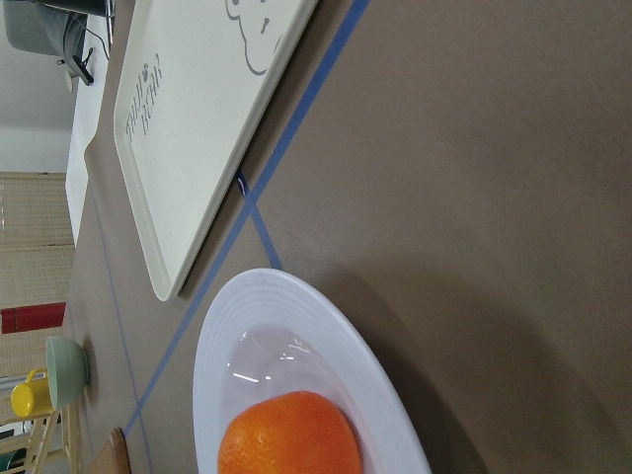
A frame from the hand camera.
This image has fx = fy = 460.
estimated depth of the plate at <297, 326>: 0.214m
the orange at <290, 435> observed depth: 0.199m
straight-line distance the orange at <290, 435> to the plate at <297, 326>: 0.047m
